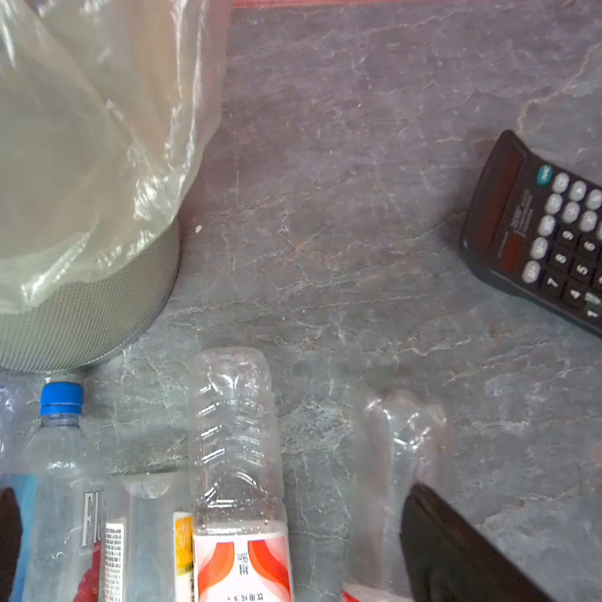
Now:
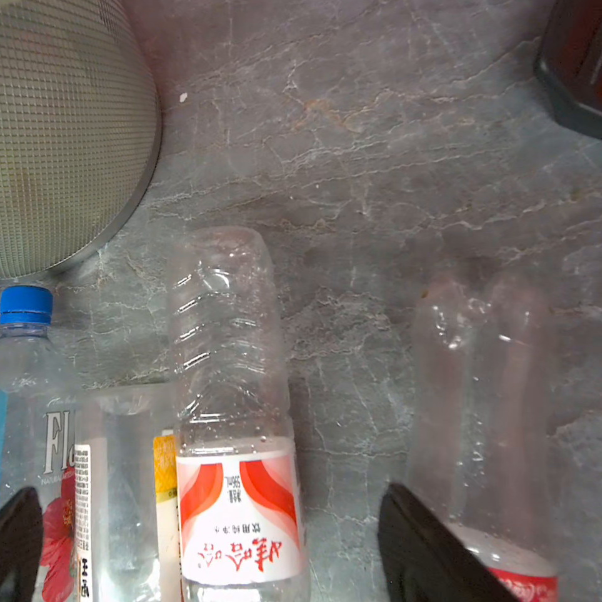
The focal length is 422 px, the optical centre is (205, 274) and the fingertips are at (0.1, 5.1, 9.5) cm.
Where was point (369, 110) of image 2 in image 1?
[342, 254]
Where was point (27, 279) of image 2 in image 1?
[60, 374]
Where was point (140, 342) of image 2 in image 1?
[156, 432]
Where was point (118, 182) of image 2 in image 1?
[147, 299]
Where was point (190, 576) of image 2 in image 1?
out of view
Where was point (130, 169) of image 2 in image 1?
[157, 287]
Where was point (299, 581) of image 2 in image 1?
out of view
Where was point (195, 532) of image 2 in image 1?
[211, 600]
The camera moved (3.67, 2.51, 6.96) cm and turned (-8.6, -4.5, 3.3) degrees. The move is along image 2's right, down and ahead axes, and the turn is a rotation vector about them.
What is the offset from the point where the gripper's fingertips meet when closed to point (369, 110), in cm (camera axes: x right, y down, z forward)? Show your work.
In image 1: (342, 254)
Lens distortion: small, but non-square pixels can throw off triangulation
Estimated depth ≈ 28.6 cm
Right of the camera ≈ 11.1 cm
Down from the camera ≈ -10.4 cm
From the fingertips = (right, down, depth) - fingertips = (11.1, -10.4, 28.6) - (0.1, 5.1, 9.5) = (11.0, -15.5, 19.1) cm
Between the fingers? no
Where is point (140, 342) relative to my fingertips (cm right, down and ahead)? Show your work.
In image 1: (156, 432)
Lens distortion: small
With the camera's turn undone = (156, 432) rotated by (8.6, 4.5, -3.3) degrees = (198, 364)
Disparity in x = 198 - 140 = 58 px
Pixels from centre = 198 - 205 = -7 px
Depth = (focal length · move right - pixels from centre · move ahead) / disparity = (422 · 3.67 - (-7) · 6.96) / 58 = (1548.74 - (-48.72)) / 58 = 1597.46 / 58 = 27.5 cm
Right of the camera ≈ -4.2 cm
Down from the camera ≈ 4.1 cm
From the fingertips = (right, down, depth) - fingertips = (-4.2, 4.1, 27.5) - (0.1, 5.1, 9.5) = (-4.3, -1.0, 18.0) cm
Between the fingers? no
